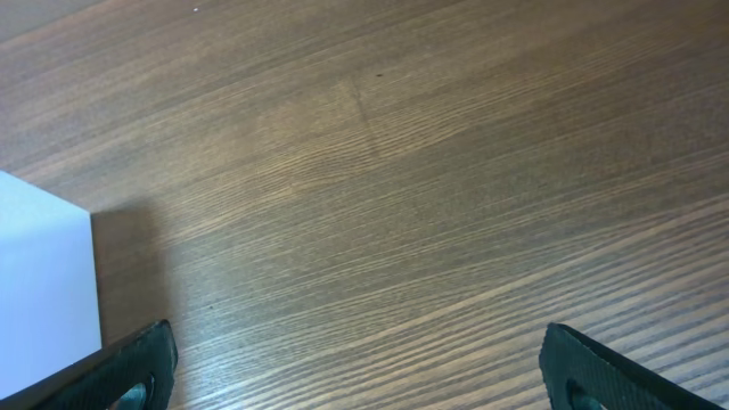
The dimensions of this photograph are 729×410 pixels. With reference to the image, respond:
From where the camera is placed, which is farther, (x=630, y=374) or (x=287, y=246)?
(x=287, y=246)

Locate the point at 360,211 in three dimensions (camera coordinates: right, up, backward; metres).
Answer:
(0.000, -0.006, -0.282)

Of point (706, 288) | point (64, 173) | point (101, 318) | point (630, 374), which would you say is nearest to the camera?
point (630, 374)

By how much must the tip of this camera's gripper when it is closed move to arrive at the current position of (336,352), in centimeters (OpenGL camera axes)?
(-1.6, -6.3, -14.8)

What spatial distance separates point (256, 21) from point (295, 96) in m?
0.126

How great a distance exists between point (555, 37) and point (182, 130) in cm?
34.9

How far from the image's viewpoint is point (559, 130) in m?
0.281

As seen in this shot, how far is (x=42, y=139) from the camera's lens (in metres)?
0.383

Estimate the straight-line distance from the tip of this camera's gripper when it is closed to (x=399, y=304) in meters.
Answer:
0.159

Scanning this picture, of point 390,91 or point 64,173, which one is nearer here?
point 390,91

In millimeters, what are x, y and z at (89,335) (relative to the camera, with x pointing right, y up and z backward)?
(-191, -93, -258)

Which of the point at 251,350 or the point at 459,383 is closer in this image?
the point at 459,383

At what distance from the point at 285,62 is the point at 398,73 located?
116 millimetres

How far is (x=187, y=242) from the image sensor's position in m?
0.298

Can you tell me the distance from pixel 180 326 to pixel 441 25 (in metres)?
0.342

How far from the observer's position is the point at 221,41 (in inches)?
15.65

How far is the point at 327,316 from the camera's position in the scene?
9.98 inches

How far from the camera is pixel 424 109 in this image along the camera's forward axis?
31.1 centimetres

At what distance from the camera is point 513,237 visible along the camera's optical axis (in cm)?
25.3

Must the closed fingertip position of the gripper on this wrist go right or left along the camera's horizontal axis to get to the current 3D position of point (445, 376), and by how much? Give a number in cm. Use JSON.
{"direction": "right", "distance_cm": 5.2}

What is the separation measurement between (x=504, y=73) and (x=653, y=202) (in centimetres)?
14.9

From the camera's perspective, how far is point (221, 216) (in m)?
0.302

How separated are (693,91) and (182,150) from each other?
42.1 cm

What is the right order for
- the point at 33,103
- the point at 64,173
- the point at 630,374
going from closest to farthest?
the point at 630,374 < the point at 64,173 < the point at 33,103

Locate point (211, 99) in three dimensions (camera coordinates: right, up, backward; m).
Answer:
(-0.148, 0.103, -0.363)

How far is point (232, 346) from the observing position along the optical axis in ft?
0.839

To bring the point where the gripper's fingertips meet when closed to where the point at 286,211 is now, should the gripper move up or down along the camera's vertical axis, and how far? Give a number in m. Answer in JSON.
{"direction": "up", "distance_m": 0.029}
